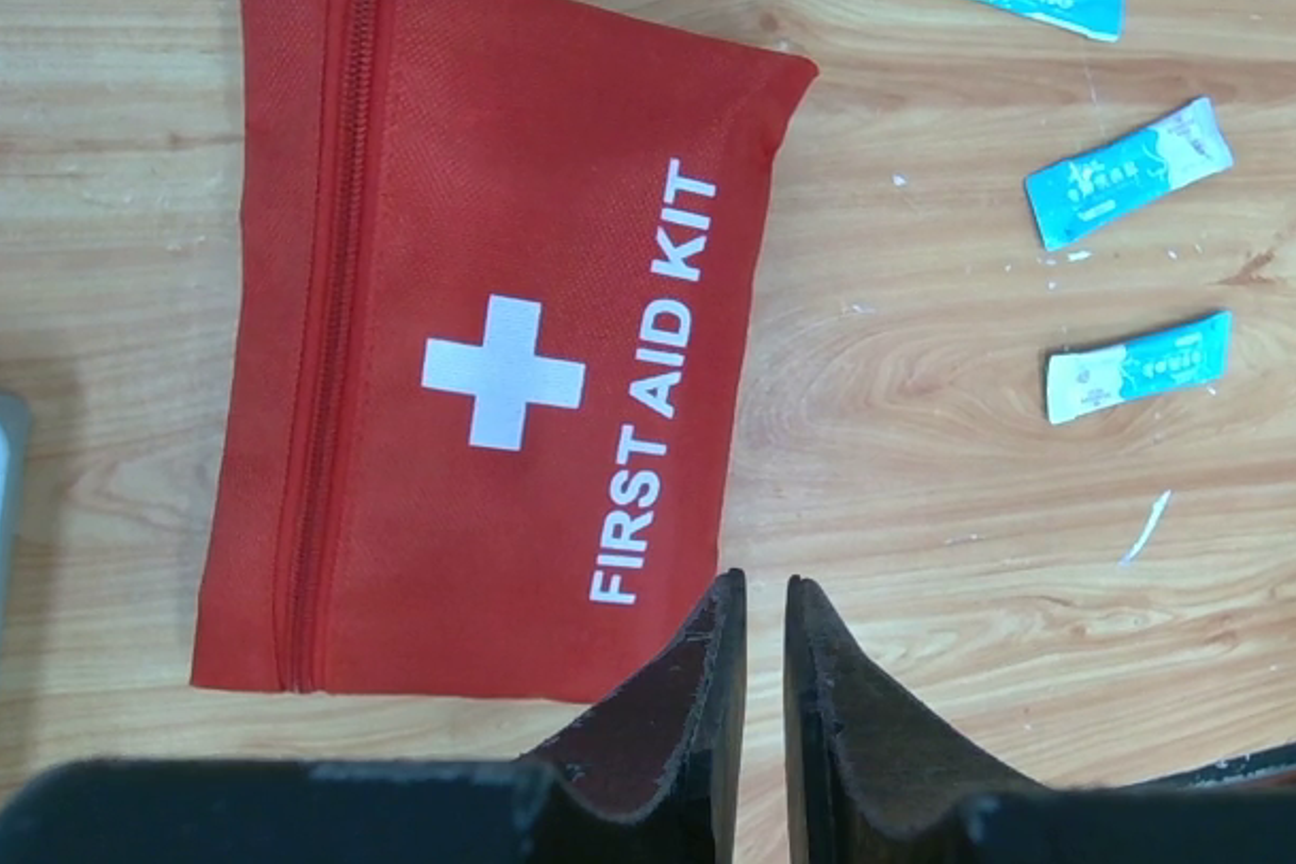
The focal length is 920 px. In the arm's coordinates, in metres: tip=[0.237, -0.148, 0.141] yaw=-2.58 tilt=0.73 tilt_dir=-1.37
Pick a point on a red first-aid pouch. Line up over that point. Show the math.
Red first-aid pouch: pixel (513, 141)
Spot straight below the gripper: (652, 479)
Error right in the image: about -0.032 m
Error up in the image: about 0.080 m
Image right, in the arm's axes = (cos(yaw), sin(yaw)) = (cos(-2.58), sin(-2.58)) = (-0.846, -0.533)
Image up, in the arm's axes = (-sin(yaw), cos(yaw)) = (0.533, -0.846)
Move = error right * image right + error up * image up = -0.032 * (-0.846, -0.533) + 0.080 * (0.533, -0.846) = (0.070, -0.051) m
Target = tip + move = (0.237, -0.148) + (0.070, -0.051) = (0.307, -0.199) m
Distance to move = sqrt(0.070^2 + (-0.051)^2) = 0.087 m
Lined up to begin with (within 0.02 m)? 0.087 >= 0.02, so no
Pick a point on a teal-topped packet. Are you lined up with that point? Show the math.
Teal-topped packet: pixel (1165, 362)
Spot straight below the gripper: (652, 479)
Error right in the image: about 0.187 m
Error up in the image: about 0.024 m
Image right, in the arm's axes = (cos(yaw), sin(yaw)) = (cos(-2.58), sin(-2.58)) = (-0.846, -0.533)
Image up, in the arm's axes = (-sin(yaw), cos(yaw)) = (0.533, -0.846)
Move = error right * image right + error up * image up = 0.187 * (-0.846, -0.533) + 0.024 * (0.533, -0.846) = (-0.145, -0.120) m
Target = tip + move = (0.237, -0.148) + (-0.145, -0.120) = (0.092, -0.268) m
Distance to move = sqrt((-0.145)^2 + (-0.120)^2) = 0.188 m
Lined up (within 0.02 m)? 0.188 >= 0.02, so no
